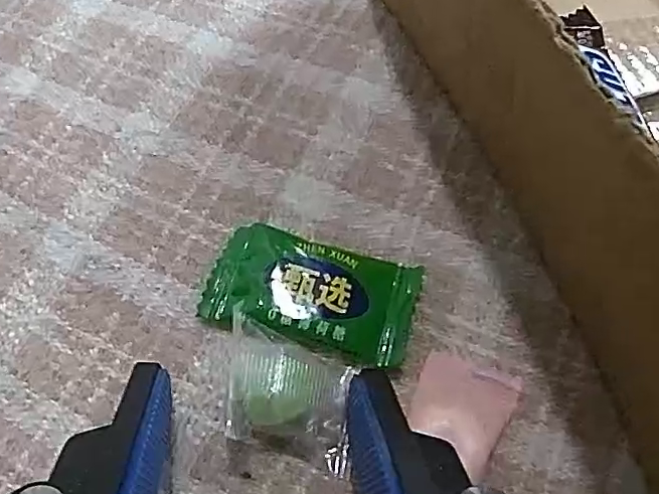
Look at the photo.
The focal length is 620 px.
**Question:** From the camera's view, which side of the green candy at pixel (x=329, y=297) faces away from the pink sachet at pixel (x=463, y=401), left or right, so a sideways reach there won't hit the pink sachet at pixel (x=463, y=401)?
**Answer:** left

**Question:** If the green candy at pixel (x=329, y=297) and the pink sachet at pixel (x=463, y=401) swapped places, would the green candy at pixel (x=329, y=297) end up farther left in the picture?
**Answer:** no

